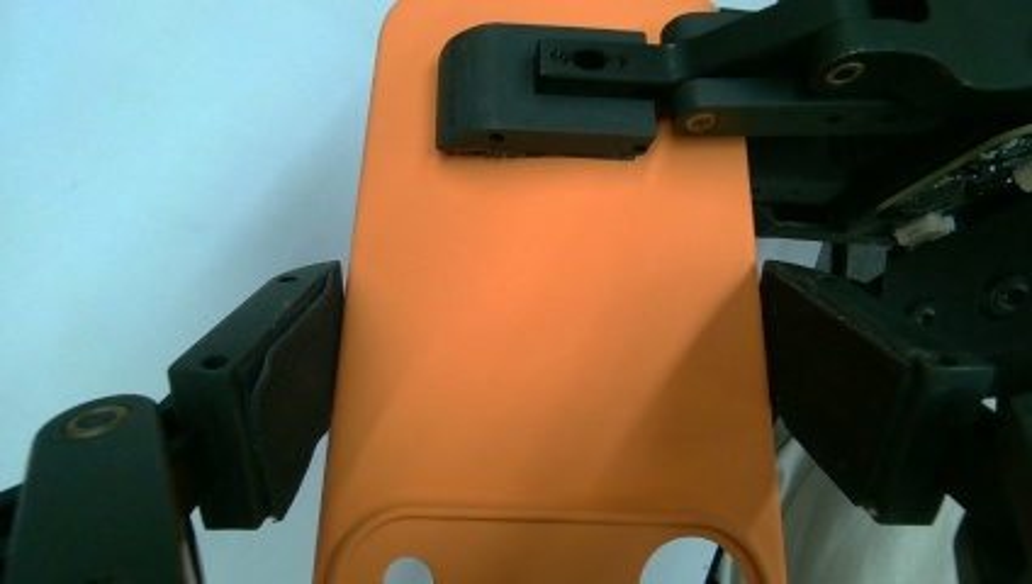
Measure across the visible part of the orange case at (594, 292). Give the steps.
True span ≈ 6.9 cm
Edges: (349, 292), (755, 292)
Span in the image = 755 − 349 = 406 px
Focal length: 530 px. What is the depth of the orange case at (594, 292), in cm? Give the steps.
Depth = focal length × true span / span in the image = 530 × 6.9 / 406 = 9.0 cm
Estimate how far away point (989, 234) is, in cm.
11.2
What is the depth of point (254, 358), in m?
0.069
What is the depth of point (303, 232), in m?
0.194
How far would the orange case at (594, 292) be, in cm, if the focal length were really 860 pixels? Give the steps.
Depth = focal length × true span / span in the image = 860 × 6.9 / 406 = 14.6 cm
